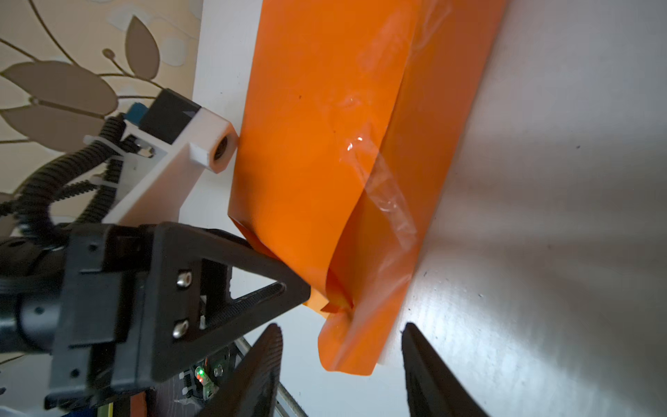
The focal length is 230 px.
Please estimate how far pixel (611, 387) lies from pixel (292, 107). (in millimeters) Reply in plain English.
The segment joining pixel (611, 387) and pixel (292, 107) has a length of 194 mm.

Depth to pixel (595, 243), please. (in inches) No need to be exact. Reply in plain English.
The z-distance from the camera to pixel (595, 243) is 4 in.

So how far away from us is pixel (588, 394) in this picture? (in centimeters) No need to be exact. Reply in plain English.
In camera coordinates, pixel (588, 394) has a depth of 11 cm.

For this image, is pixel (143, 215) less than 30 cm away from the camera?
yes

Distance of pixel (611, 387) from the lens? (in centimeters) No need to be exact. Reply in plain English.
Along the camera's viewing axis, pixel (611, 387) is 10 cm out.

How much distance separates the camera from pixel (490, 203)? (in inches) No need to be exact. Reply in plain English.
From the lens, pixel (490, 203) is about 5 in away.

